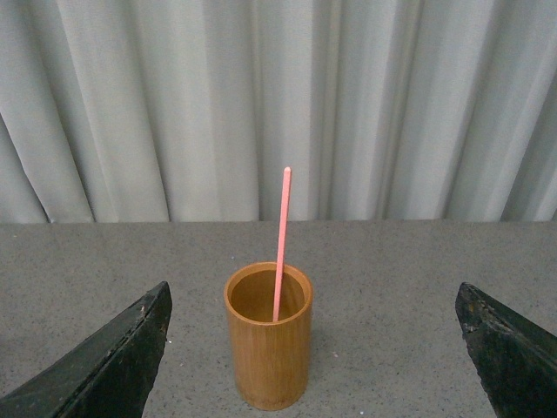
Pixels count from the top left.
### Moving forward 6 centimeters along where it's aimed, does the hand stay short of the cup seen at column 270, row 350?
Yes.

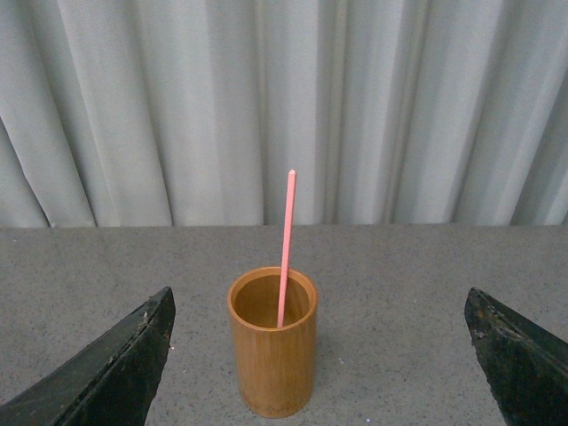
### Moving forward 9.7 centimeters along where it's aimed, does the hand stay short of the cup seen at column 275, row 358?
Yes.

